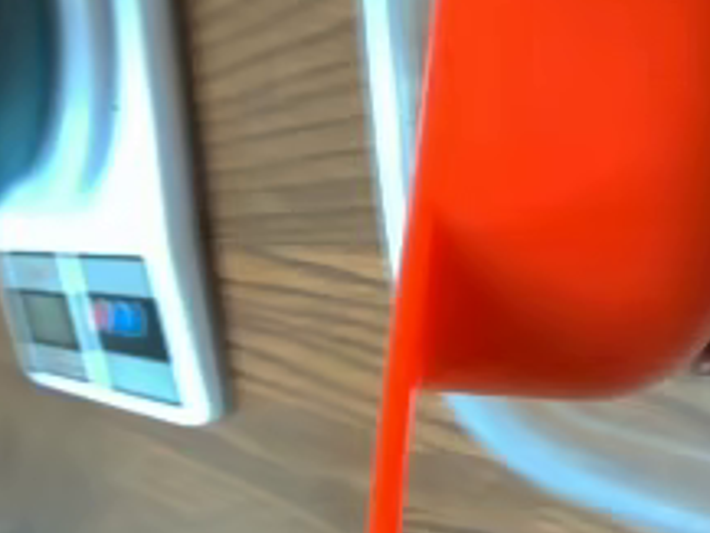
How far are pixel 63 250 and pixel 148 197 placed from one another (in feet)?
0.247

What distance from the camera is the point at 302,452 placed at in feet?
1.137

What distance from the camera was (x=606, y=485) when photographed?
0.497ft

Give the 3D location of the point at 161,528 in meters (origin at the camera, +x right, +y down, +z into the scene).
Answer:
(-0.078, 0.107, 0.437)

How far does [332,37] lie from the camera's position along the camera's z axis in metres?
0.301

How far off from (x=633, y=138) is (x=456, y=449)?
20.3cm

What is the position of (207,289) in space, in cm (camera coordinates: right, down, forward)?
(-5.1, 0.8, 37.4)

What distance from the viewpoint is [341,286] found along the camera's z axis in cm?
31.5

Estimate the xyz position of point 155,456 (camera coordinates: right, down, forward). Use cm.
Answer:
(-7.9, 7.6, 42.9)

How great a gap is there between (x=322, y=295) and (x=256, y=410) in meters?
0.062

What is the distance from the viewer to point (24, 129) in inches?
13.73

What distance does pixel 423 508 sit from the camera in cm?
30.2

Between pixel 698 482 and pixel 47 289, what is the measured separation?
34.1 centimetres

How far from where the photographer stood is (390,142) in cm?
17.5

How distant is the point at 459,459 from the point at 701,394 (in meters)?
0.121

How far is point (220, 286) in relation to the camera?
1.213 ft

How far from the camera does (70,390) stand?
455mm

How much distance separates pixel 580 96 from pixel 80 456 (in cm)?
43.6
